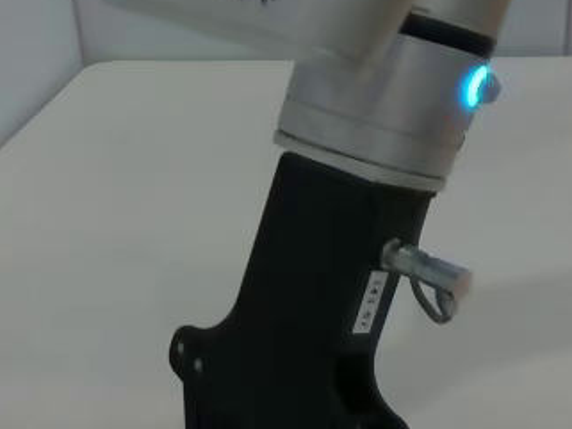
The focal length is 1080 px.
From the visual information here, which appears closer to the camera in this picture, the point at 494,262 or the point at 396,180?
the point at 396,180

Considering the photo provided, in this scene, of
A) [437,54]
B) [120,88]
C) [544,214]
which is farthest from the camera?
[120,88]

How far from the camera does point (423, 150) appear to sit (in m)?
0.324

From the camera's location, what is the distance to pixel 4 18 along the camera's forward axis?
0.764 metres

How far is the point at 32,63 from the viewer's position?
814mm

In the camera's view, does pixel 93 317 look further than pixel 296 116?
Yes

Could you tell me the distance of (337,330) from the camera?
33.0 centimetres

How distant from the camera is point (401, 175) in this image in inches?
12.72

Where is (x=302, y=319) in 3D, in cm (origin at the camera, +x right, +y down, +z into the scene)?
(0.5, 3.2, 33.4)

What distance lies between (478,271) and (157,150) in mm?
261

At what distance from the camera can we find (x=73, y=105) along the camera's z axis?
0.837 meters

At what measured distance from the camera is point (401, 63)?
1.035 ft

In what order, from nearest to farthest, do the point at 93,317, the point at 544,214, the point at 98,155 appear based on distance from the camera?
the point at 93,317 < the point at 544,214 < the point at 98,155

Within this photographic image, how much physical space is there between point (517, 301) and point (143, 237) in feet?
0.714

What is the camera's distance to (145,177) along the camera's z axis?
718 mm

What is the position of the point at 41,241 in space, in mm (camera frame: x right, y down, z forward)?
(-147, 16, 645)

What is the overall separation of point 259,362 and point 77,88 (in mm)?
569

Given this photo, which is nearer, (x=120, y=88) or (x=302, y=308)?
(x=302, y=308)

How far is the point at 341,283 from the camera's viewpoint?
328 mm

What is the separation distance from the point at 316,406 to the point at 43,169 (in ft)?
1.461

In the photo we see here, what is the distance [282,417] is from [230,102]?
1.663 ft

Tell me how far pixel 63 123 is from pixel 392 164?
525 millimetres

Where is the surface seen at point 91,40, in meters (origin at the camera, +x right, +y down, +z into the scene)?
(-0.161, -0.146, 0.897)
